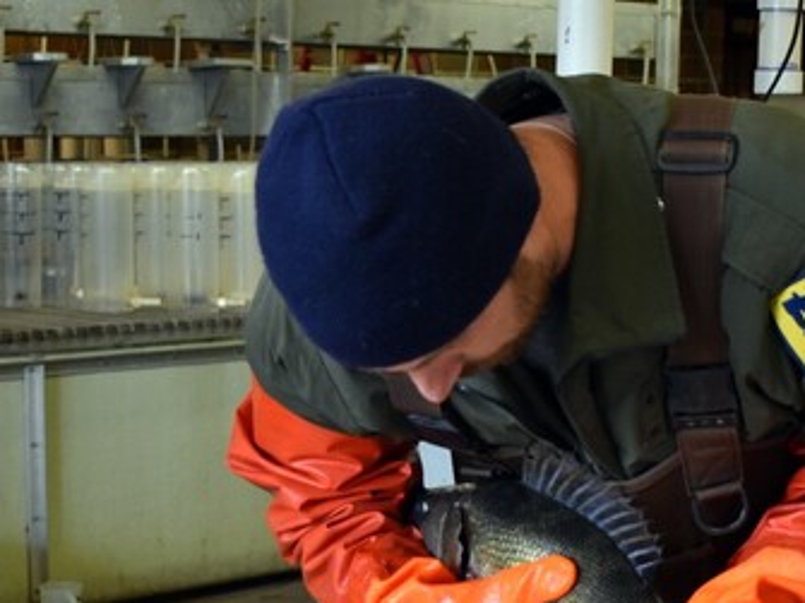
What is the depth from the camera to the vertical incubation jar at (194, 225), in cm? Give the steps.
Edge pixels: (195, 164), (192, 304)
Real size parallel to the image plane ≈ 38.6 cm
Size in the image = √((195 − 192)² + (304 − 164)²) = 140 px
Focal length ≈ 1910 px
Distance = focal length × real size ÷ size in the image = 1910 × 38.6 ÷ 140 = 526.6 cm
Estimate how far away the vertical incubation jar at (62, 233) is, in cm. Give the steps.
Edge pixels: (61, 163), (59, 305)
Real size parallel to the image plane ≈ 39.1 cm
Size in the image = √((61 − 59)² + (305 − 163)²) = 142 px
Distance = focal length × real size ÷ size in the image = 1910 × 39.1 ÷ 142 = 525.9 cm
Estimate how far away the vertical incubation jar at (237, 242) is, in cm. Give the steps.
Edge pixels: (238, 163), (240, 304)
Real size parallel to the image plane ≈ 39.5 cm
Size in the image = √((240 − 238)² + (304 − 163)²) = 141 px
Distance = focal length × real size ÷ size in the image = 1910 × 39.5 ÷ 141 = 535.1 cm
